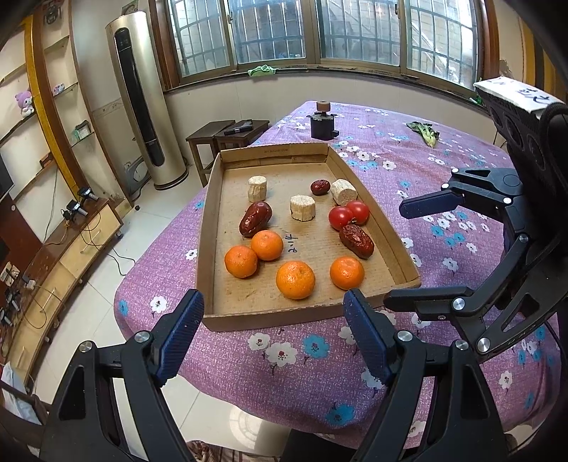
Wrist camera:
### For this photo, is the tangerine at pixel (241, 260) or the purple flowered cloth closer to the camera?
the purple flowered cloth

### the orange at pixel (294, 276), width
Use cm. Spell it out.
three centimetres

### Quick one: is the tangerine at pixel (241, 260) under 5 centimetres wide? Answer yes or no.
yes

